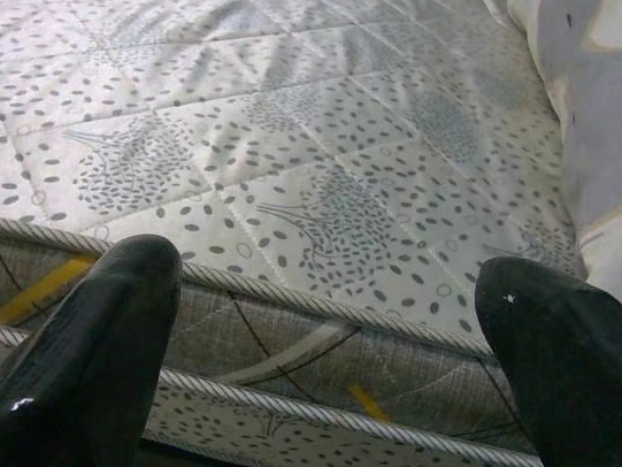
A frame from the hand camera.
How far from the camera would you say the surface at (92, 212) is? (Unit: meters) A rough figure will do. 0.27 meters.
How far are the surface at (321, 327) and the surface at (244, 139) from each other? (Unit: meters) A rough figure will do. 0.16 meters.
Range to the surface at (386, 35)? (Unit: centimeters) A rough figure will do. 54 centimeters.
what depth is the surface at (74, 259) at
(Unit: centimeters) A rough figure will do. 25 centimeters.
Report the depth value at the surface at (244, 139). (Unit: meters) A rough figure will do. 0.34 meters.
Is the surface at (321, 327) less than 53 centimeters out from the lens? Yes.
